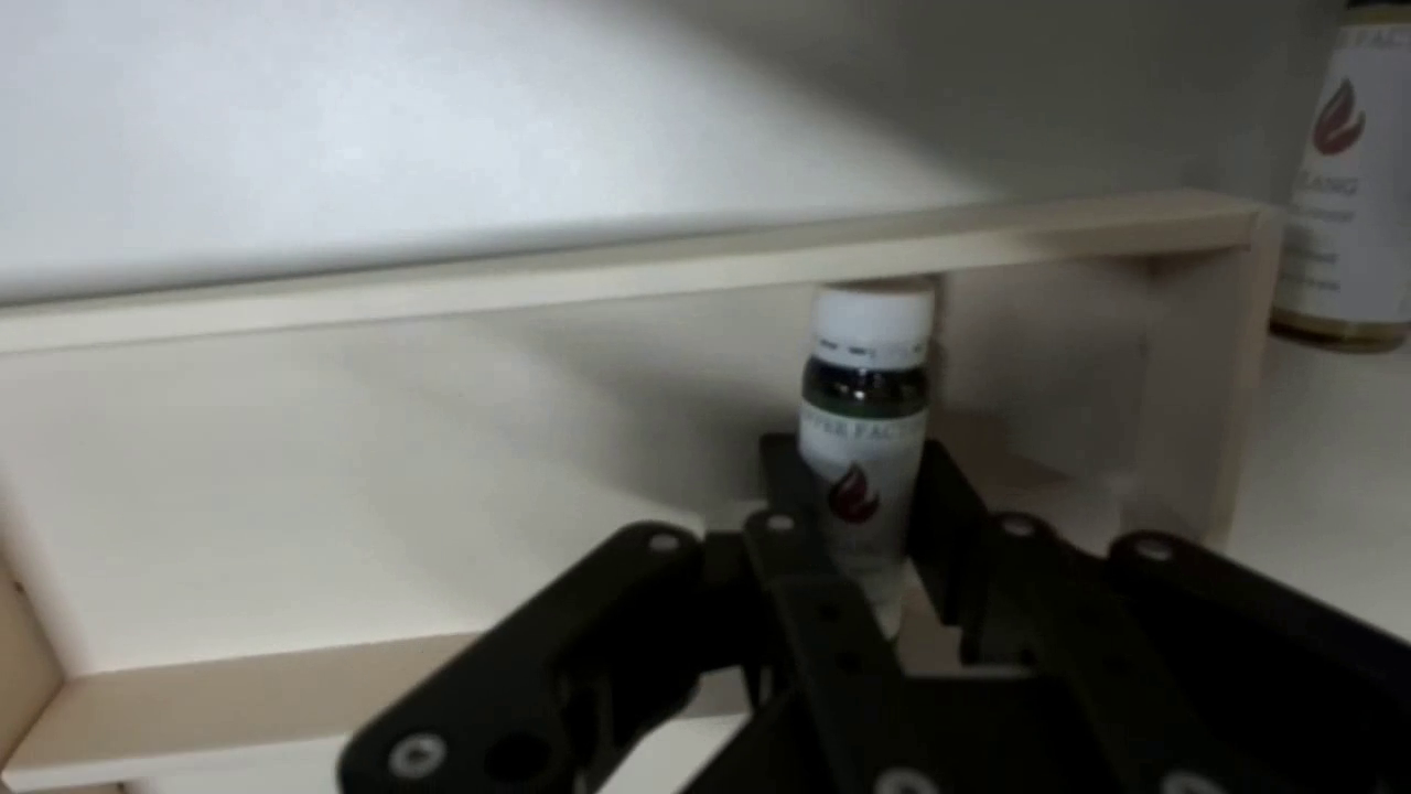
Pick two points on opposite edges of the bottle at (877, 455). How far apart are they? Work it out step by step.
Real size ≈ 2.3 cm
Edge pixels: (797, 448), (921, 459)
Size in the image = √((921 − 797)² + (459 − 448)²) = 124 px
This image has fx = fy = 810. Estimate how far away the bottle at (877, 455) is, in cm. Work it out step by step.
Depth = focal length × real size / size in the image = 810 × 2.3 / 124 = 15.0 cm
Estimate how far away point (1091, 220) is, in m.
0.139
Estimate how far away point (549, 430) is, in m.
0.170
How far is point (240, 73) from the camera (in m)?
0.142
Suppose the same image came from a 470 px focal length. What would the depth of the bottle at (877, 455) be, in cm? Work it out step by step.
Depth = focal length × real size / size in the image = 470 × 2.3 / 124 = 8.7 cm
